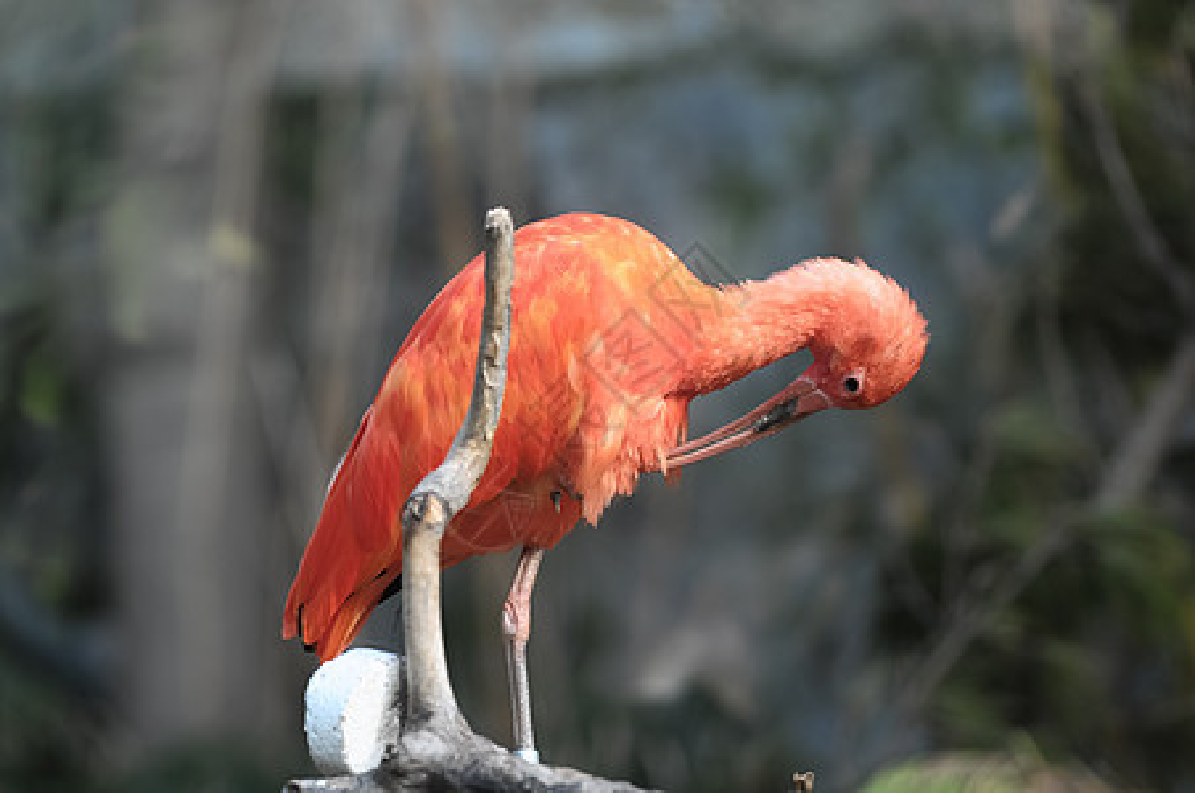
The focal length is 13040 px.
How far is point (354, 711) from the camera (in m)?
7.683
